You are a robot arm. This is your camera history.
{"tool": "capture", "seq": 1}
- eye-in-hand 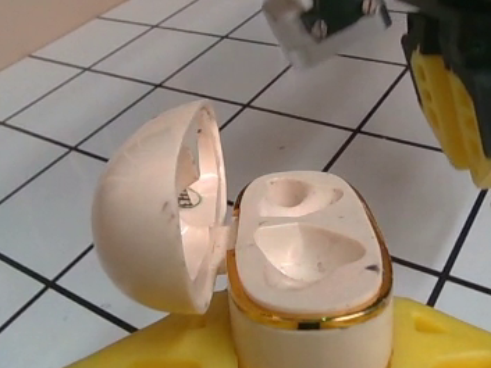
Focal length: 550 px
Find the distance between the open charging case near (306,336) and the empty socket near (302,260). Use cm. Roughly 1.7 cm.
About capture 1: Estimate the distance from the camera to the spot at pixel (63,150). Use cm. Roughly 44.8 cm.
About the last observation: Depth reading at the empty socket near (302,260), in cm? Roughly 8.0 cm.
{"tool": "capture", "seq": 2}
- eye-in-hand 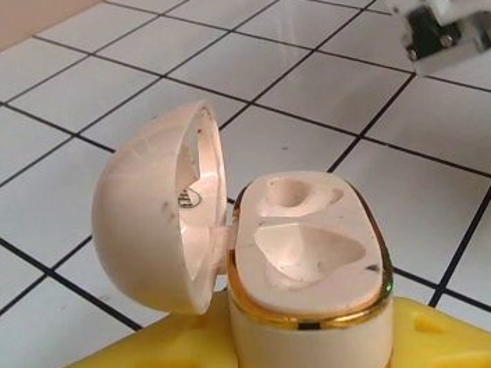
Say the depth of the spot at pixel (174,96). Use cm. Roughly 47.3 cm.
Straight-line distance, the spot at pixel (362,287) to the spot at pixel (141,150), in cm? Roughly 3.4 cm.
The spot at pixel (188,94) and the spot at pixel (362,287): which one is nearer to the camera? The spot at pixel (362,287).
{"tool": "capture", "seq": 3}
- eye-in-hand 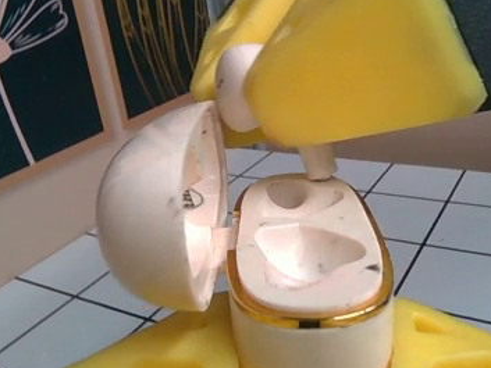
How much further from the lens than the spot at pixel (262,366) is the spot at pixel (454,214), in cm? Roughly 53.8 cm.
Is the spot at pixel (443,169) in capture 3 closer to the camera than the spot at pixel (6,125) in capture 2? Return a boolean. False
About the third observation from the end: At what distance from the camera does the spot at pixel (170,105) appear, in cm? Roughly 47.4 cm.
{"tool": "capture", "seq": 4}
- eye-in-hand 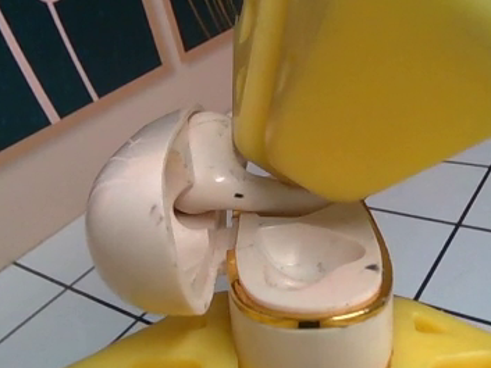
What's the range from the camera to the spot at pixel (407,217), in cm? Roughly 49.8 cm.
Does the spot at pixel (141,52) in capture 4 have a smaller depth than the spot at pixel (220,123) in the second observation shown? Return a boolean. False
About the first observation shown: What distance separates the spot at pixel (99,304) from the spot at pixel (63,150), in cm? Roughly 17.2 cm.
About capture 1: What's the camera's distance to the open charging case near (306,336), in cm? Roughly 6.5 cm.
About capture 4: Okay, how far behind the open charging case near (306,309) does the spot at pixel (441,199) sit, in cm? Roughly 44.2 cm.
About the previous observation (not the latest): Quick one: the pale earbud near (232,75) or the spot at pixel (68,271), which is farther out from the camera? The spot at pixel (68,271).
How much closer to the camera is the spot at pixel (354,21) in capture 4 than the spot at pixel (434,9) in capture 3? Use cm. 2.7 cm.
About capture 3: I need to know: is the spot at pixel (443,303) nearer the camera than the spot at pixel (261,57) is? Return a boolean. False
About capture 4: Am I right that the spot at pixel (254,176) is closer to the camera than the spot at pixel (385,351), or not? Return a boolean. False
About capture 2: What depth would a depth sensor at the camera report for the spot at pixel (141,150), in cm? Roughly 7.6 cm.
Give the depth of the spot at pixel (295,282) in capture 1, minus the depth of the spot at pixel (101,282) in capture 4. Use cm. -46.2 cm.
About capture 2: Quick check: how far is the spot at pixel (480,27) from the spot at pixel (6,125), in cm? Roughly 38.3 cm.
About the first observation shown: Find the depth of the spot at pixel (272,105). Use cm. Roughly 44.3 cm.
